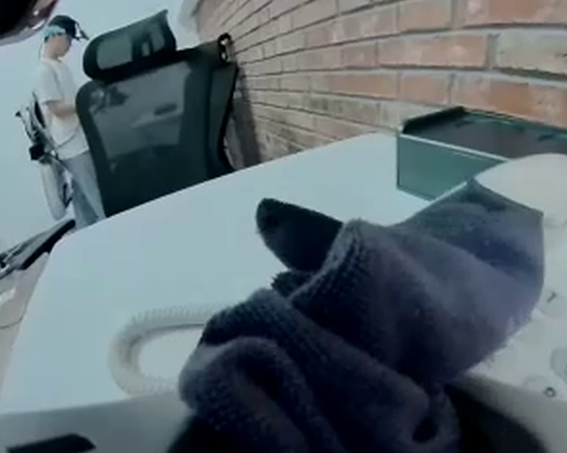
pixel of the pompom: pompom not found
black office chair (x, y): (159, 118)
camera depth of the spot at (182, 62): 85.9 cm
